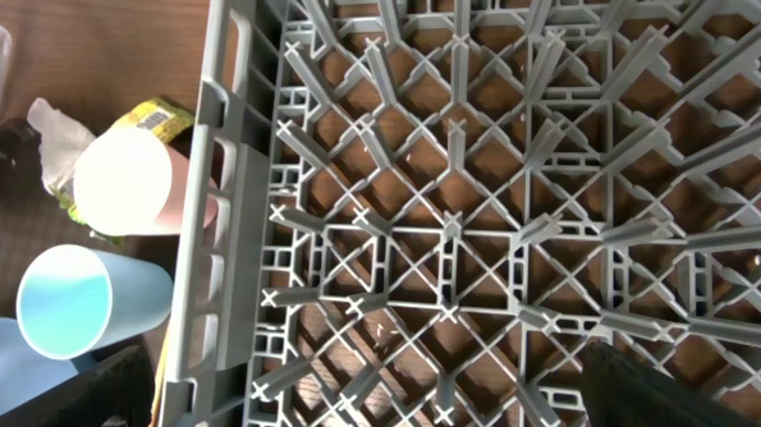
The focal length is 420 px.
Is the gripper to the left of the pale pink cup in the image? No.
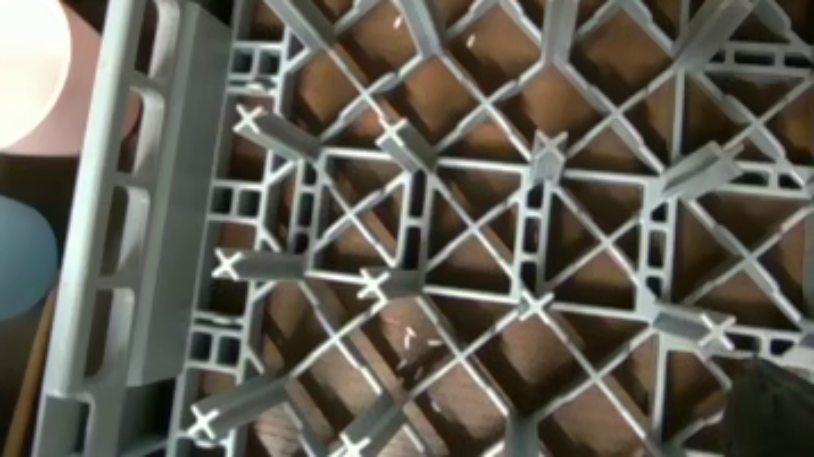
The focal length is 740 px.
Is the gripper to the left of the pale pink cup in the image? No.
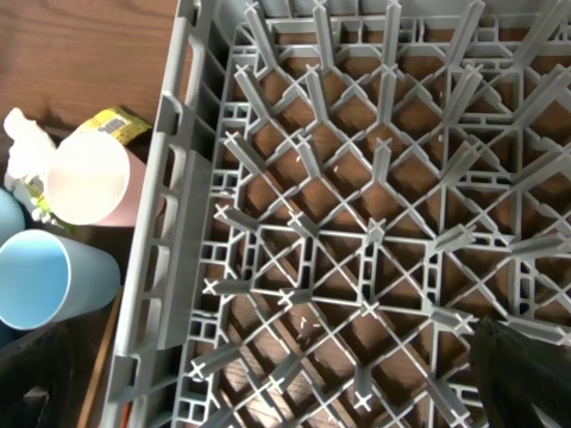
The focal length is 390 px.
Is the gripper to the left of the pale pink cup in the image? No.
